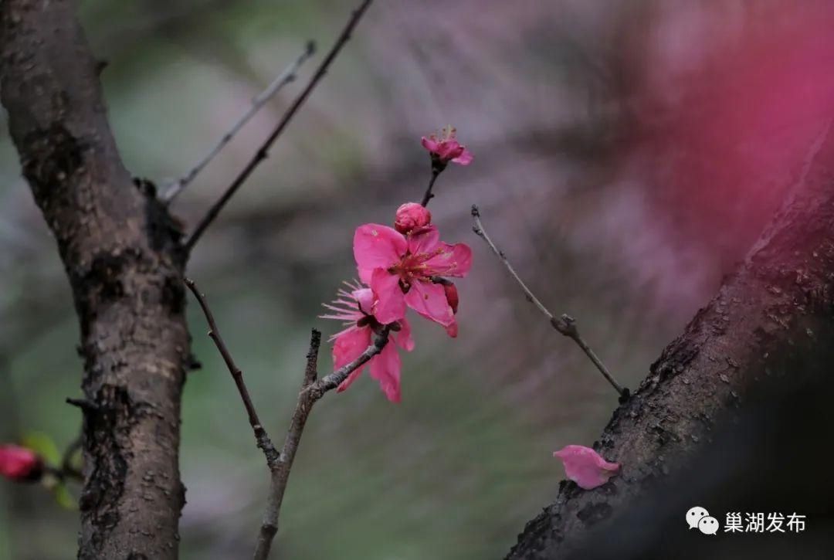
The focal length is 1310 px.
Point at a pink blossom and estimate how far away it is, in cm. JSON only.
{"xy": [364, 338], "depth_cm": 36.5}
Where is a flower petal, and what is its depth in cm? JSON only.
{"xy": [350, 351], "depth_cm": 36.4}
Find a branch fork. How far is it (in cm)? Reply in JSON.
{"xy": [555, 323], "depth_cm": 34.6}
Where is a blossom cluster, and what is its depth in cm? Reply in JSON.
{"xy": [398, 282], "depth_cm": 35.2}
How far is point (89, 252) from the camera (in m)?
0.43
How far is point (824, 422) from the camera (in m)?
0.31
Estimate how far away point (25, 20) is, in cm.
46.0
